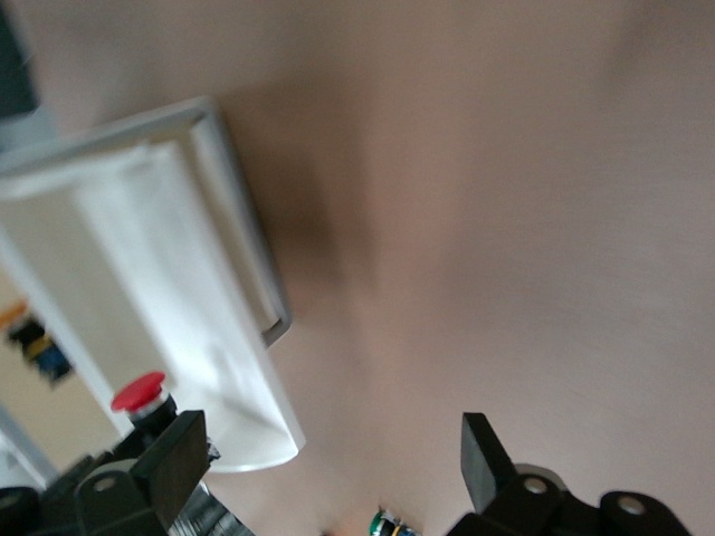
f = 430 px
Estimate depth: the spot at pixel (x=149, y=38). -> It's about 0.444 meters away.
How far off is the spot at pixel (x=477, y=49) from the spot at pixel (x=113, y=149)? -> My estimate is 0.307 meters.
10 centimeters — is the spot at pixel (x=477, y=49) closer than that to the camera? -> no
